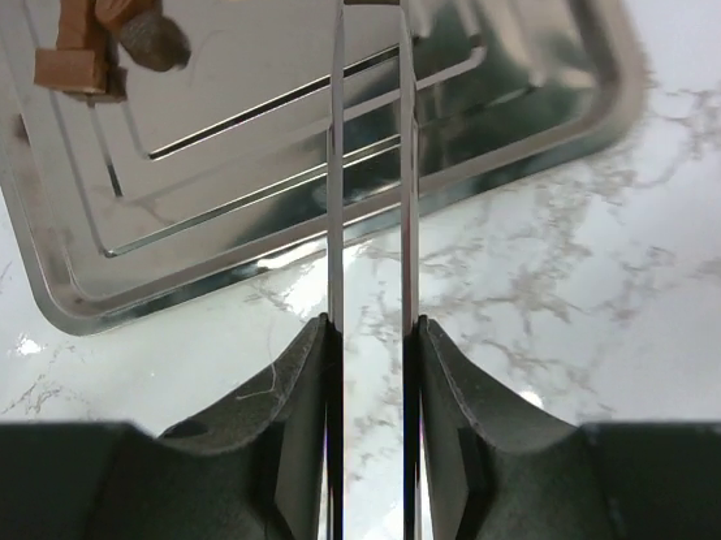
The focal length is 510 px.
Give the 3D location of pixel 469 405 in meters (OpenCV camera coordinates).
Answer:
(0.018, 0.022, 0.084)

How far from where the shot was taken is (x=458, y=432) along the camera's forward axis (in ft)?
0.237

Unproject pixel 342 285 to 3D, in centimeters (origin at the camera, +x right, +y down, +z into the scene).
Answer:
(-0.9, 0.8, 27.0)

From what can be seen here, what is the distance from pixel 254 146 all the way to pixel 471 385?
0.726ft

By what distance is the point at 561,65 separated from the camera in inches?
9.52

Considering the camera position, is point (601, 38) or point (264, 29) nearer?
point (601, 38)

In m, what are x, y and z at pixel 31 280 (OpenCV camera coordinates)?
(-0.193, 0.006, 0.305)

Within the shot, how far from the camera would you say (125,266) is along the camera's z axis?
300 mm

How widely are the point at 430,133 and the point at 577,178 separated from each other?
7.6 cm

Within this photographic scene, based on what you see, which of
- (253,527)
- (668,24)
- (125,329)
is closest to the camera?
(253,527)

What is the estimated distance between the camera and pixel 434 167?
257 mm

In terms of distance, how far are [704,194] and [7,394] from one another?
408 millimetres

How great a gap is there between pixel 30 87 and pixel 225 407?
0.317 metres

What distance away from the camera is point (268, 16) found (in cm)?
27.6

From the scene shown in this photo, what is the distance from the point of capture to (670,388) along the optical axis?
0.775ft

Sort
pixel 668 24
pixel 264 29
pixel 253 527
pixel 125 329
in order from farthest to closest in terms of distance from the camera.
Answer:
pixel 125 329, pixel 264 29, pixel 668 24, pixel 253 527

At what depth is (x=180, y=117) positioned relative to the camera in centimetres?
29.0

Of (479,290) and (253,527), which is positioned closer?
(253,527)

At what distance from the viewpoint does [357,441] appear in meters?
0.273

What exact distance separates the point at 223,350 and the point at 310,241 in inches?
3.16

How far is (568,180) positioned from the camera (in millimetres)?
244

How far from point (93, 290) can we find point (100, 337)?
28 millimetres

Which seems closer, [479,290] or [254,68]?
[479,290]
